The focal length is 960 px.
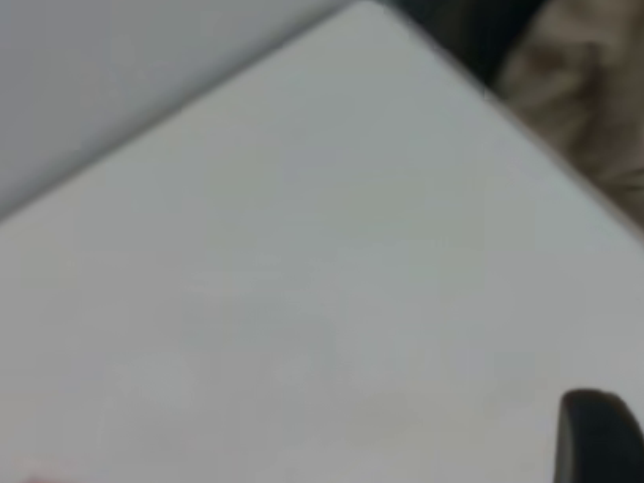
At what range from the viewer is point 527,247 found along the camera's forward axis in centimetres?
81.7

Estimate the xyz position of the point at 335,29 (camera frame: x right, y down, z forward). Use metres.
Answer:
(0.012, -0.190, 0.866)

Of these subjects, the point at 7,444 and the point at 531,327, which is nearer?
the point at 7,444

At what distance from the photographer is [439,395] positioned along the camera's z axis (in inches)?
26.41

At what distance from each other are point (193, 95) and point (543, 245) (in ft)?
1.06

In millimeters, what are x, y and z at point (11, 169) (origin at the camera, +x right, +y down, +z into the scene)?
(-193, -45, 625)

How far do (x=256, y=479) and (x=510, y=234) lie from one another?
33.7cm

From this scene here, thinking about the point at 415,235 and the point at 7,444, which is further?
the point at 415,235

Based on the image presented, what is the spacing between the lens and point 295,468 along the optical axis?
0.60 meters

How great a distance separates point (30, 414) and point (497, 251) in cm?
40.3

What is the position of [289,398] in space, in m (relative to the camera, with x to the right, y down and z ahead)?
(-0.021, 0.101, 0.627)

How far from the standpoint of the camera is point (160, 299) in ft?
2.04

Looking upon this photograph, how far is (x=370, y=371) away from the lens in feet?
2.16

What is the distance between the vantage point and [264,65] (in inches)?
31.20

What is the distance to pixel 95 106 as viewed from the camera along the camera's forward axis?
654mm

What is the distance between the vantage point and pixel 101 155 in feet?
2.25

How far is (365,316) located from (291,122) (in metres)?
0.18

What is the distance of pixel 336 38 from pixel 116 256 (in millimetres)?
335

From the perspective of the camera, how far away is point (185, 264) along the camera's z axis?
0.65 meters

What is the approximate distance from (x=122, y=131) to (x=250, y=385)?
212 millimetres

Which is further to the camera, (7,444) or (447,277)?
(447,277)
